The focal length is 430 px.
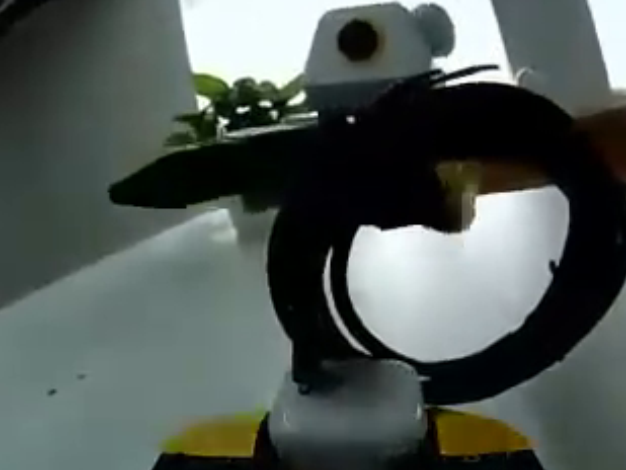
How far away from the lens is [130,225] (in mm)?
2479

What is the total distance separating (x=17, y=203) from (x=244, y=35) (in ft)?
6.61

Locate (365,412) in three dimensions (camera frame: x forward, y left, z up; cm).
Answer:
(9.0, -1.1, -4.0)

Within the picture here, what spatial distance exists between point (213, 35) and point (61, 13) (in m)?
1.20

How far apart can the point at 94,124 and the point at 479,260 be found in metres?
2.62

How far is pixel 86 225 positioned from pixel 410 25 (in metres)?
2.78

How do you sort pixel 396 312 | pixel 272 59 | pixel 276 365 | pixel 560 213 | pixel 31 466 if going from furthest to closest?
pixel 272 59, pixel 560 213, pixel 396 312, pixel 276 365, pixel 31 466

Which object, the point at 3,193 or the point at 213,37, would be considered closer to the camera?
the point at 213,37

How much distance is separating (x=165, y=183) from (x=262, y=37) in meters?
2.35

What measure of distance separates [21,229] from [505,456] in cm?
334.5

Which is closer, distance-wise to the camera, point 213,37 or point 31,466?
point 31,466

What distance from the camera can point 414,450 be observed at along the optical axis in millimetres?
84

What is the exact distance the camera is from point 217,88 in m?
0.90

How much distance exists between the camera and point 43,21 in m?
2.30

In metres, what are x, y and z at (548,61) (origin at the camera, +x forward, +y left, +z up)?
(1.922, -1.257, 0.928)

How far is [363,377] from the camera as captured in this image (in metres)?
0.10

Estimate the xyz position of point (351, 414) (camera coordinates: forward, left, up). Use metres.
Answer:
(0.090, -0.008, -0.040)

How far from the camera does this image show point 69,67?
2.34m

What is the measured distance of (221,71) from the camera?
2.29 m

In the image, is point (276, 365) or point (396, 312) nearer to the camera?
point (276, 365)

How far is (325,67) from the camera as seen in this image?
22.3cm

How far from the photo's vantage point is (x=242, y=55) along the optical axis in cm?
225.5

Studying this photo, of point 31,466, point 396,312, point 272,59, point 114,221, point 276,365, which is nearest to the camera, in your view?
point 31,466
